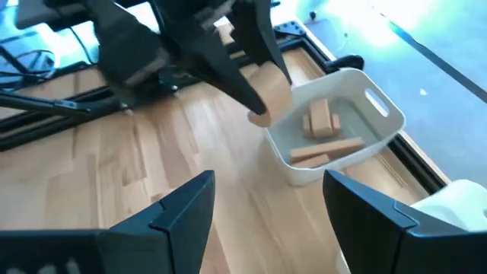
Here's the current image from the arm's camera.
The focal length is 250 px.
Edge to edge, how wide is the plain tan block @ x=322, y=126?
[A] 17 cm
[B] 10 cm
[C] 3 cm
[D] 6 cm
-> C
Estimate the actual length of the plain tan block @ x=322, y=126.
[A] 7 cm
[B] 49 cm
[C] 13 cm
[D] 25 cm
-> A
